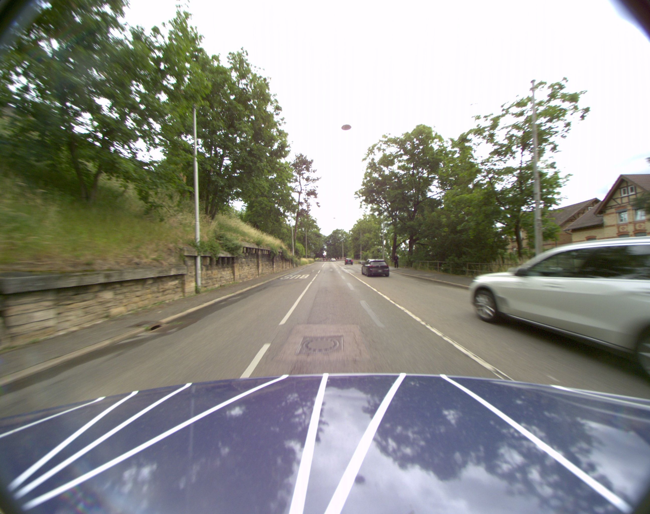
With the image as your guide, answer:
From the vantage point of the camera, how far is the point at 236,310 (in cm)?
803

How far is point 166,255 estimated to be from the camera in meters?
8.36

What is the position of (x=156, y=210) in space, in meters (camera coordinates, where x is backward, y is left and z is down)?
(-10.11, 7.51, -2.16)

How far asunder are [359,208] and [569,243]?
3125 centimetres

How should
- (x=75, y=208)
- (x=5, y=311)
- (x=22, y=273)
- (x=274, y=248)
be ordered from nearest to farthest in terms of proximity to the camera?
(x=5, y=311) → (x=22, y=273) → (x=75, y=208) → (x=274, y=248)

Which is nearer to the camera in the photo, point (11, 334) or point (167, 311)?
point (11, 334)

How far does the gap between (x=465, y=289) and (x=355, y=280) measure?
26.3 feet

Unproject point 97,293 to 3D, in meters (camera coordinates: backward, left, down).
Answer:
(-5.73, 5.75, 0.86)

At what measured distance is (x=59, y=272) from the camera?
4963 mm

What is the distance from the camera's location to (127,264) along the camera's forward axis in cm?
677

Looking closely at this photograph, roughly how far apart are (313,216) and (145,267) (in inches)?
2671

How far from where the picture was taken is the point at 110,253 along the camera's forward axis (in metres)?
6.38

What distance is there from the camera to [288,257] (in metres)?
30.4

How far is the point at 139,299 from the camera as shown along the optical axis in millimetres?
7032

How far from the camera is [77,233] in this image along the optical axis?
636 centimetres

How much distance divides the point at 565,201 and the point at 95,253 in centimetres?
2132

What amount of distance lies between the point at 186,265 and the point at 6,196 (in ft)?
15.5

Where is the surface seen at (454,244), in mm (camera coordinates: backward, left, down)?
(-16937, -9497, -1138)

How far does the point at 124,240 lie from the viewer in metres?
7.22

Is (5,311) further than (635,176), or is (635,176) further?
(635,176)

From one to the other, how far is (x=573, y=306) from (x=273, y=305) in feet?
25.2

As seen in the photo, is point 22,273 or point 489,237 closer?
point 22,273

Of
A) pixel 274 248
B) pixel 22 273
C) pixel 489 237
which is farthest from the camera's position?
pixel 274 248
